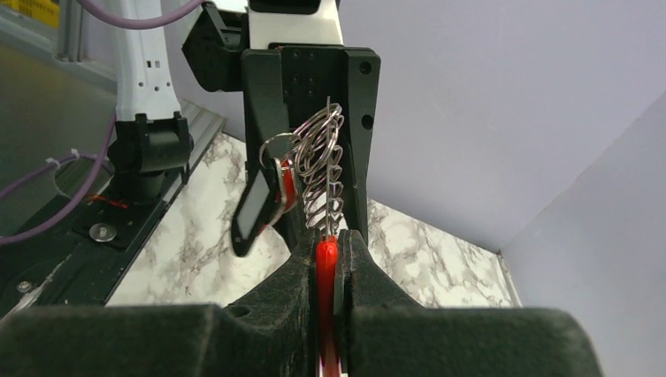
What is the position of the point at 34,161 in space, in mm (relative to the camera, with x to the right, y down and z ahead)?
(-410, -37, 543)

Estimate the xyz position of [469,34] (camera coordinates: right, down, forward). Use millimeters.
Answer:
(246, -276, 676)

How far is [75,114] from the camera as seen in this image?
0.639 m

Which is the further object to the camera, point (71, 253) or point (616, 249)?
point (616, 249)

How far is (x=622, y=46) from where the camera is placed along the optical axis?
663 mm

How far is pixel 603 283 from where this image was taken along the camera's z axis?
666mm

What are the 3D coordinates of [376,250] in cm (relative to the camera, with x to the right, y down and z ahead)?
(8.4, 11.9, 73.1)

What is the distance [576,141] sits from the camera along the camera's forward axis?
0.776m

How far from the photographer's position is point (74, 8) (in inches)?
26.69

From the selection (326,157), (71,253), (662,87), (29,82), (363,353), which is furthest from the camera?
(662,87)

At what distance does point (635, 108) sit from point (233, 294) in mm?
819

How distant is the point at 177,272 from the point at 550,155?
0.755 metres

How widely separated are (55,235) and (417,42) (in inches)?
24.68

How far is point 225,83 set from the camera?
33.5 centimetres

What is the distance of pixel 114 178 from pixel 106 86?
0.895ft

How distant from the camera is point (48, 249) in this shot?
0.465 metres

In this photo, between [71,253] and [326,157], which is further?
[71,253]

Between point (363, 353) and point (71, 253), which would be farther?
point (71, 253)

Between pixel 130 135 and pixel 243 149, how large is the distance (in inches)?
12.22

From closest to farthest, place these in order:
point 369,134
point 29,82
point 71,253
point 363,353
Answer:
1. point 363,353
2. point 369,134
3. point 71,253
4. point 29,82

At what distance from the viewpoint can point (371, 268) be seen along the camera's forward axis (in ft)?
0.335

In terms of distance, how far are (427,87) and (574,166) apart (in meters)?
0.384

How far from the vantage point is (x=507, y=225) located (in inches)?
36.26
